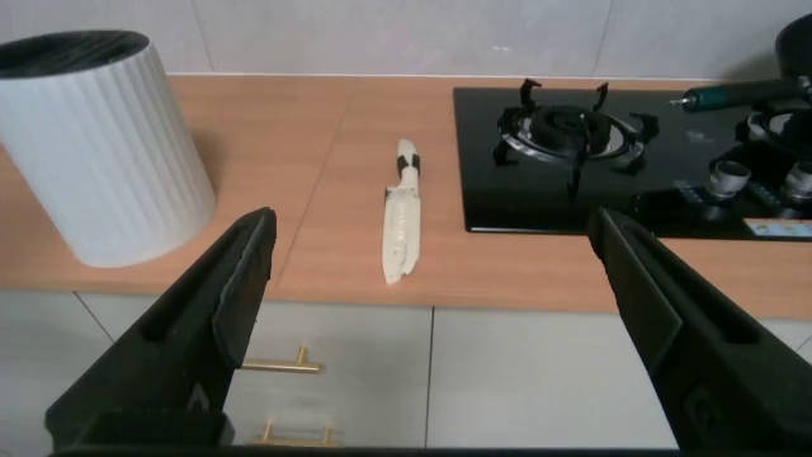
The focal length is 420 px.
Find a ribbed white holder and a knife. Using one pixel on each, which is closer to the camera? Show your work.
Ribbed white holder: at (94, 132), depth ≈ 35.8 cm
Knife: at (401, 202), depth ≈ 47.4 cm
Compare the depths: 35.8 < 47.4
Answer: ribbed white holder
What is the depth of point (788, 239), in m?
0.455
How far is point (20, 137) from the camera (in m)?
0.344
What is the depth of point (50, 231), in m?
0.462
